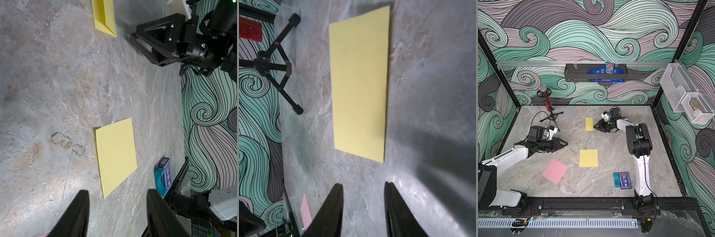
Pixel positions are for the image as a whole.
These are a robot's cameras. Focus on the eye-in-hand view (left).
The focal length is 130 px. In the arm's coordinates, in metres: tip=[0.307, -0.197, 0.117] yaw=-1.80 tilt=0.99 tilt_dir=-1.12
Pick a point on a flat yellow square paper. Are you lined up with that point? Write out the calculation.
Flat yellow square paper: pixel (115, 156)
Spot straight below the gripper: (50, 168)
Gap right in the picture ≈ 0.126 m
Gap up in the picture ≈ -0.001 m
Picture right, in the arm's axes = (cos(yaw), sin(yaw)) = (cos(-1.80), sin(-1.80)) = (-0.227, -0.974)
Picture up, in the arm's axes = (-sin(yaw), cos(yaw)) = (0.974, -0.227)
Move = gap right * picture right + gap up * picture up = 0.126 * (-0.227, -0.974) + (-0.001) * (0.974, -0.227) = (-0.030, -0.122) m
Goal = tip + move = (0.307, -0.197) + (-0.030, -0.122) = (0.277, -0.319) m
Distance to move = sqrt((-0.030)^2 + (-0.122)^2) = 0.126 m
Lined up (within 0.02 m)? 0.126 >= 0.02, so no
